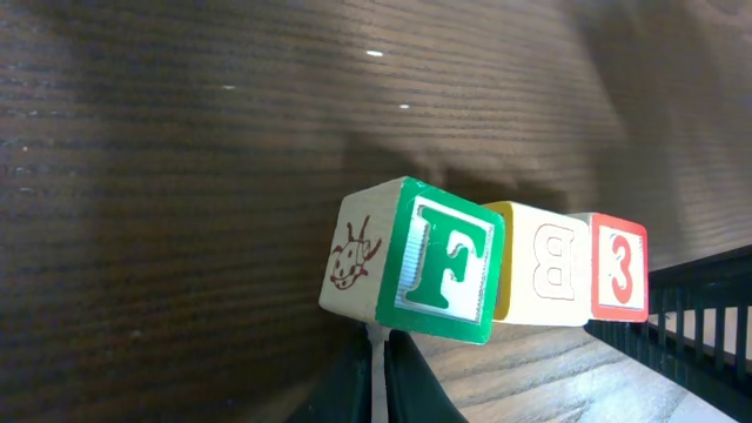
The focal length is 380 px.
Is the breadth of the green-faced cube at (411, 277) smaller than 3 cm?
No.
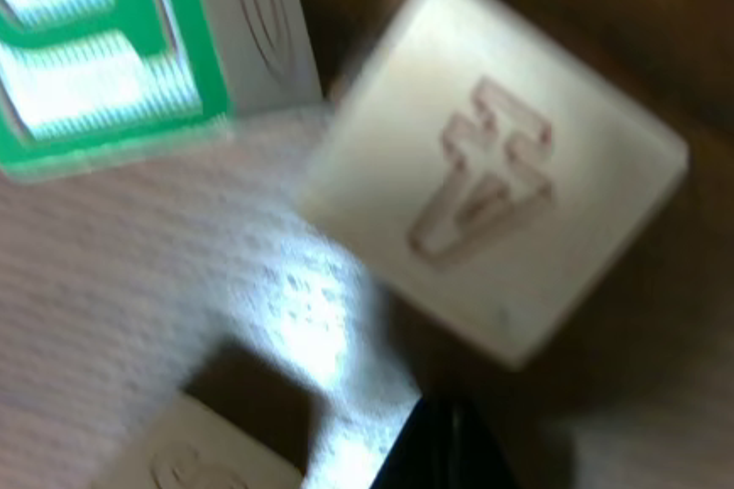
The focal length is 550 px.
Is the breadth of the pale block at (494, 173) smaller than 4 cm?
Yes.
